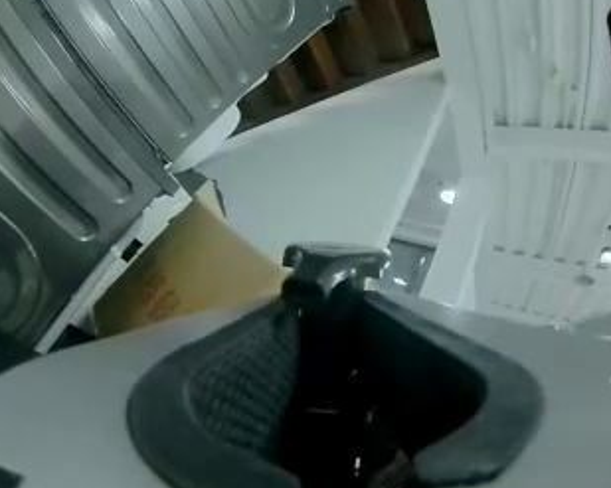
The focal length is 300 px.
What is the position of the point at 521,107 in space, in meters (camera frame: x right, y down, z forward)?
(1.525, -0.869, 1.628)

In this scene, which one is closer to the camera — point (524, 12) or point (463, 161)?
point (524, 12)

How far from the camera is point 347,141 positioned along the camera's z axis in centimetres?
167.2

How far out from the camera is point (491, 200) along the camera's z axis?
207.2cm

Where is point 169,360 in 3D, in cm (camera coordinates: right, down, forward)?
(-3.6, 3.3, 7.9)

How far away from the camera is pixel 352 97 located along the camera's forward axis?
73.30 inches

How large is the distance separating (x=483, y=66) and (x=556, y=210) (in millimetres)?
1709

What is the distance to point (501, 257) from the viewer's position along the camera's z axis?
10.981 feet

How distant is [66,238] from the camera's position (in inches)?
18.26

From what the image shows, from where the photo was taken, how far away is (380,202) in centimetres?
133.2

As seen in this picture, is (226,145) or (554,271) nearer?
(226,145)

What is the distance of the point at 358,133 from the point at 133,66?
1.430 m

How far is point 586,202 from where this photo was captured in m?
1.981

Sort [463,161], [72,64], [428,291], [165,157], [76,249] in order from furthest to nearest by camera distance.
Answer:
[463,161], [428,291], [165,157], [76,249], [72,64]

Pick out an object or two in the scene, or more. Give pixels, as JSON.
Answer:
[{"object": "dark soap dispenser", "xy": [335, 336]}]

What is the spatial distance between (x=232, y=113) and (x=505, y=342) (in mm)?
736

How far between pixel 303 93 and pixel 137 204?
5.439ft

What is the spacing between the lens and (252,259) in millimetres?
632
